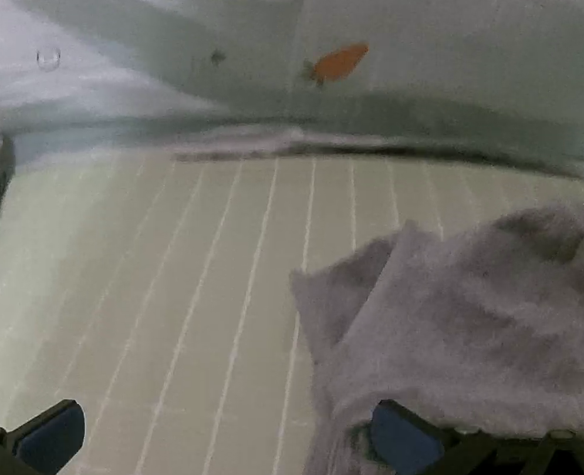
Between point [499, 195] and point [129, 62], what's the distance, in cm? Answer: Best guess: 40.0 cm.
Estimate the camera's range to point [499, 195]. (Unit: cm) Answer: Roughly 39.4 cm.
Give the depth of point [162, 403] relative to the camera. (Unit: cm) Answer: 24.2 cm or so.
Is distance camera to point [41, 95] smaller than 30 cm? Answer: No
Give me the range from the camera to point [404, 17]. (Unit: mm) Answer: Around 351 mm.
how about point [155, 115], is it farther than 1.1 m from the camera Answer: No
